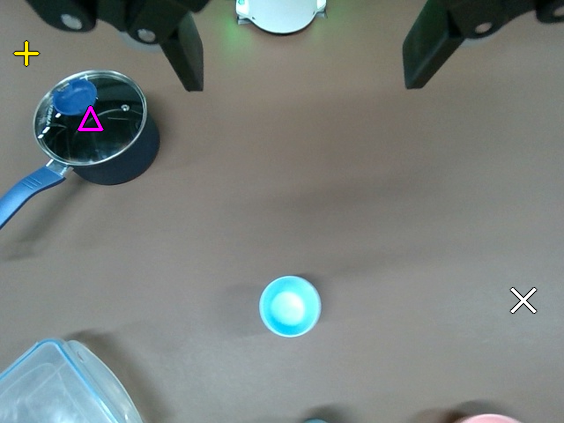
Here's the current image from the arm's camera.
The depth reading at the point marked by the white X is 527 millimetres.
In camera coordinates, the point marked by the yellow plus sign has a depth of 664 millimetres.
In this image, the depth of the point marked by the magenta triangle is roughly 539 millimetres.
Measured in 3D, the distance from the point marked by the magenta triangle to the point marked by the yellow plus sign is 283 millimetres.
